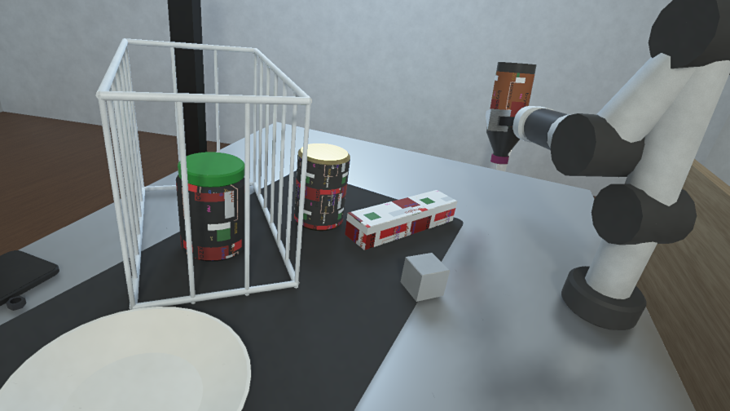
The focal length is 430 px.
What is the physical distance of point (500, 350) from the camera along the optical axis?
17.81 inches

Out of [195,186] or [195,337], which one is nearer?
[195,337]

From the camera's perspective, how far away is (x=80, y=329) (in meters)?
0.373

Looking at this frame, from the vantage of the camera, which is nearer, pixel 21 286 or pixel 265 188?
pixel 21 286

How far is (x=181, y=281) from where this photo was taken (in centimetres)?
48.1

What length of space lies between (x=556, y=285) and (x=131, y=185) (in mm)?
556

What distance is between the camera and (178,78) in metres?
1.626

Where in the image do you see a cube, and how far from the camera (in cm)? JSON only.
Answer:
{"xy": [424, 276], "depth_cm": 48.7}

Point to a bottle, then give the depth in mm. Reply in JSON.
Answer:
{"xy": [509, 98], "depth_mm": 693}

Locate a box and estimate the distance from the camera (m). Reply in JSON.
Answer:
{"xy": [399, 218], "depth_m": 0.606}

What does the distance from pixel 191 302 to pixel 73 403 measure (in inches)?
5.36

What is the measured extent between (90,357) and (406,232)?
407mm

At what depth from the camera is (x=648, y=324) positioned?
0.525 m

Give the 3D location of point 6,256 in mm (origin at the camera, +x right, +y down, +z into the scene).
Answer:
(-398, 57, 473)

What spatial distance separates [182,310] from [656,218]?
48.8 cm

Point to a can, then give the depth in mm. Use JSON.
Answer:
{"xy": [323, 186], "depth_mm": 581}

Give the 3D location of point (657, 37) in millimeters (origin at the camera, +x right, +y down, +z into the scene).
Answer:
(291, -166, 423)

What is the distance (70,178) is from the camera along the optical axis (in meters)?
2.402

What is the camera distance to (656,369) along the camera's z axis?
456mm

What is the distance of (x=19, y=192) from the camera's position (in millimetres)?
2202

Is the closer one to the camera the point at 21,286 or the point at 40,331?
the point at 40,331
